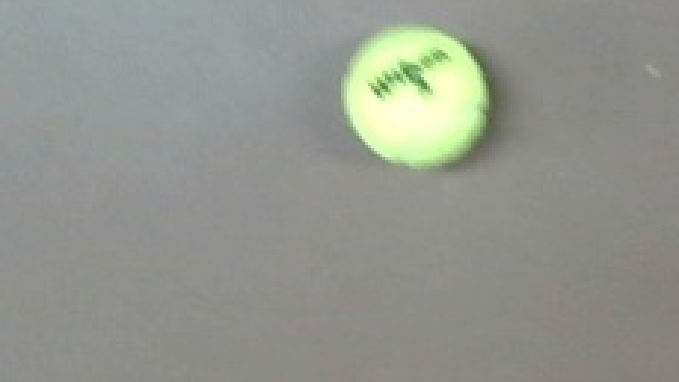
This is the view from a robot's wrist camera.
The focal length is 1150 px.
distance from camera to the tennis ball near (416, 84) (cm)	55
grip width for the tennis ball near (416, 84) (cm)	7
